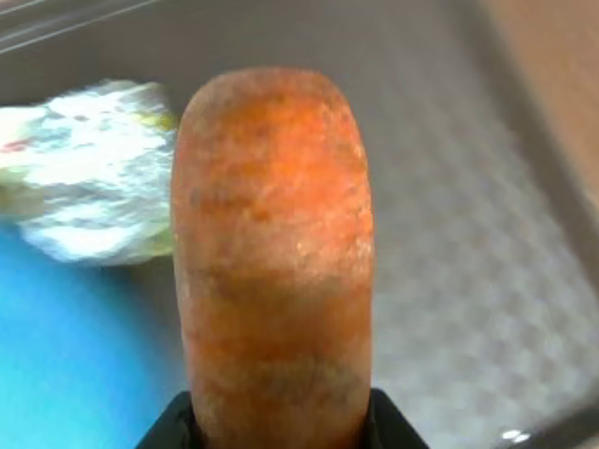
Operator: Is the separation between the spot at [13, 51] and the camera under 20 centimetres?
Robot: Nope.
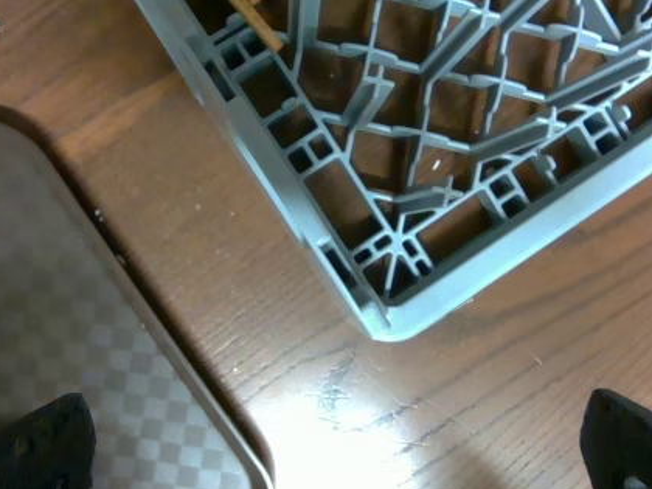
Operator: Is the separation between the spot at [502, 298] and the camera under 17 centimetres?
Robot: Nope.
